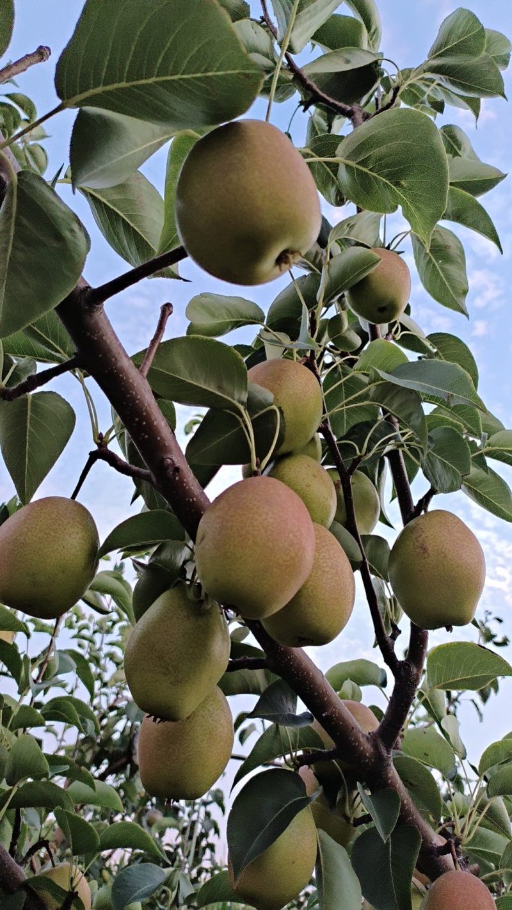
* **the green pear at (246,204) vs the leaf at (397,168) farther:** the leaf
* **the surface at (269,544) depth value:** 46.1 cm
